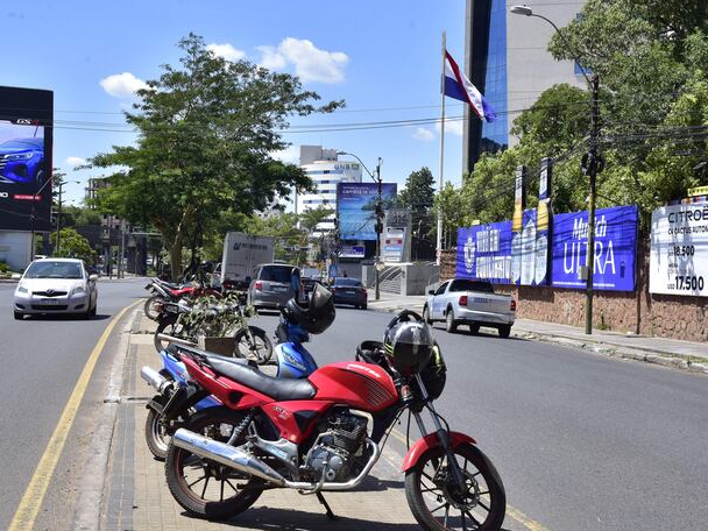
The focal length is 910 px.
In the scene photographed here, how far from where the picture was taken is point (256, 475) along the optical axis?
5.53 meters

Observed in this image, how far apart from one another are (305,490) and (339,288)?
123ft

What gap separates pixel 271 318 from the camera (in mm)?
27592

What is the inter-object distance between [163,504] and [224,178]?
34901 millimetres

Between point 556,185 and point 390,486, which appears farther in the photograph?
point 556,185

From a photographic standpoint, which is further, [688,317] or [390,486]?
[688,317]

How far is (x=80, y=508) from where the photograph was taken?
19.1 feet

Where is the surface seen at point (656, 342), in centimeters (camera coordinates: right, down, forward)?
(765, 196, 2303)

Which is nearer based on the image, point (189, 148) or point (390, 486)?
point (390, 486)

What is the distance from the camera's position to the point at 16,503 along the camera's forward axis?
6.17m

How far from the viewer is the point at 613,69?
128ft

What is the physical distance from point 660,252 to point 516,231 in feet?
39.0

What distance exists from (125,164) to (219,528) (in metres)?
38.0

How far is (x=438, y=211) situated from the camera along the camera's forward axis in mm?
57036

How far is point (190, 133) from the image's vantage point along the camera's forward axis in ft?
134

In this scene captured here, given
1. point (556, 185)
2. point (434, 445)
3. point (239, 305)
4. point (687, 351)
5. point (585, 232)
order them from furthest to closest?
point (556, 185)
point (585, 232)
point (687, 351)
point (239, 305)
point (434, 445)

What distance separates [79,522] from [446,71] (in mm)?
46284

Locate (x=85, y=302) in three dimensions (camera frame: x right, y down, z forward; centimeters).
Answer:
(-685, 94, 2328)

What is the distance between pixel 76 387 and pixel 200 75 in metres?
32.5

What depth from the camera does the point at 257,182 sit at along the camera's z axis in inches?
1662

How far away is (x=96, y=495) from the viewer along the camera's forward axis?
613cm

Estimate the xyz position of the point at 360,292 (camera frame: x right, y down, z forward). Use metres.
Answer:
(0.30, 1.30, 43.18)

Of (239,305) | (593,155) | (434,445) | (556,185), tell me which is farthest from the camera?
(556,185)
